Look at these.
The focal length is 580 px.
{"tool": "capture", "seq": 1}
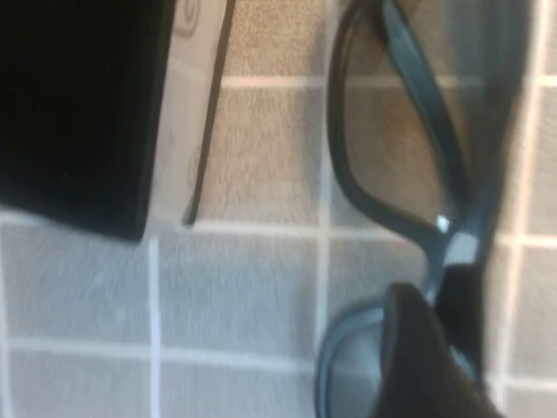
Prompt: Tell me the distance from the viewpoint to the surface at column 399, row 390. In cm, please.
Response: About 7.7 cm

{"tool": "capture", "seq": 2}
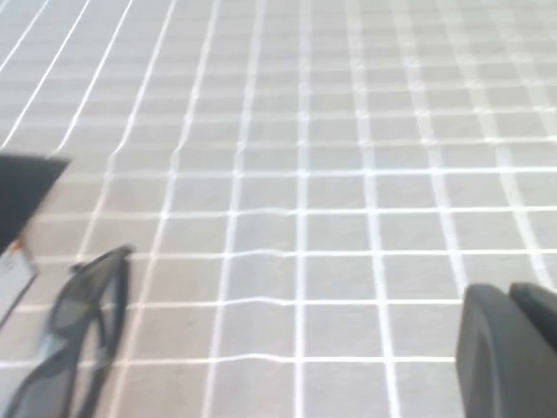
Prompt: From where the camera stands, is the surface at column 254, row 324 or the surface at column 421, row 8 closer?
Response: The surface at column 254, row 324

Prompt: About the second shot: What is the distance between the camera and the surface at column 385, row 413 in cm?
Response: About 29.5 cm

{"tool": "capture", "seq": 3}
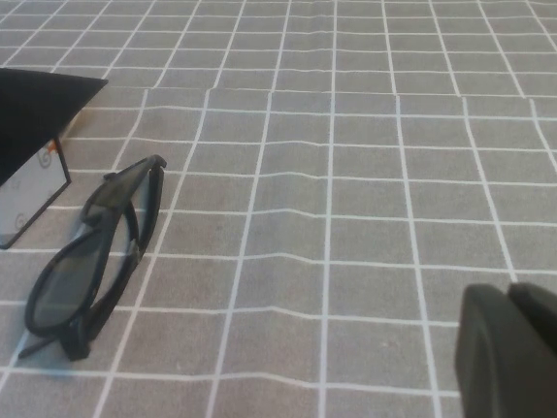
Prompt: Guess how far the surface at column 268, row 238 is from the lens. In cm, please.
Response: About 33.7 cm

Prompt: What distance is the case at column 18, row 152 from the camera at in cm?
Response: About 34.1 cm

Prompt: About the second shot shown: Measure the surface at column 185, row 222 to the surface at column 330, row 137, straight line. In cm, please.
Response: About 14.5 cm

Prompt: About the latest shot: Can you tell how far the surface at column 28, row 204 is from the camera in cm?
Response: About 35.2 cm

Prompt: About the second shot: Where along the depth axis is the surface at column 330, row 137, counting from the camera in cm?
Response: About 47.4 cm

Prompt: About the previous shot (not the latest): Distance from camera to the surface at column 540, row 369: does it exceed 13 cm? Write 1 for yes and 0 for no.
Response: 0

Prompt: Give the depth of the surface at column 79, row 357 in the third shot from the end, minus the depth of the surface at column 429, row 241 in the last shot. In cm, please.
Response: -15.4 cm

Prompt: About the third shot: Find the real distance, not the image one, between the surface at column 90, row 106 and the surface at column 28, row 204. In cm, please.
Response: About 13.3 cm

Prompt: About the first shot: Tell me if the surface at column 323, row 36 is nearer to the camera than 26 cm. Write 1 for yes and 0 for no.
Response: 1

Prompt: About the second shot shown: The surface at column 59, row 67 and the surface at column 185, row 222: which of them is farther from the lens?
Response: The surface at column 59, row 67

